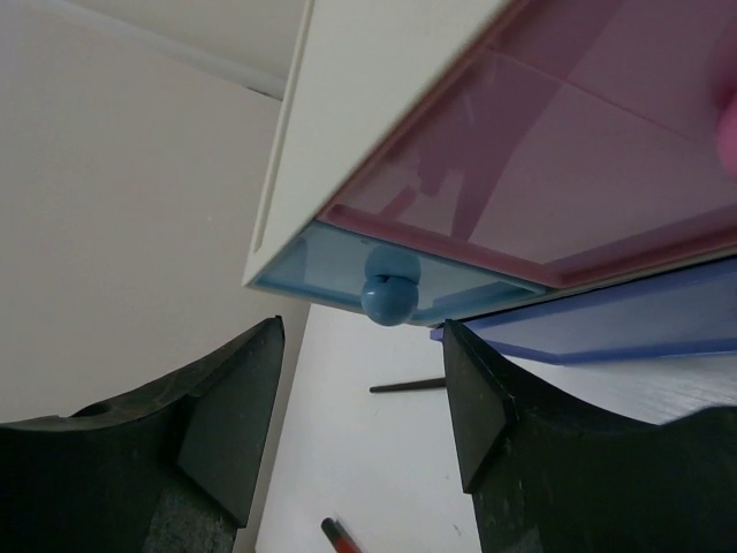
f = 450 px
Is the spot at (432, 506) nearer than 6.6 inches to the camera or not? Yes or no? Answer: No.
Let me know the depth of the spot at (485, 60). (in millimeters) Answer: The camera sees the spot at (485, 60) at a depth of 56 millimeters.
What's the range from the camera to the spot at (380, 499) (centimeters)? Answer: The spot at (380, 499) lies at roughly 35.6 centimeters from the camera.
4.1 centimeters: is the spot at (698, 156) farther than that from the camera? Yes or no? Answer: Yes.
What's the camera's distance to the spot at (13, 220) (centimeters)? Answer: Relative to the camera, the spot at (13, 220) sits at a depth of 59.5 centimeters.
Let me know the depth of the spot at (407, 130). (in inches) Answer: The spot at (407, 130) sits 2.8 inches from the camera.
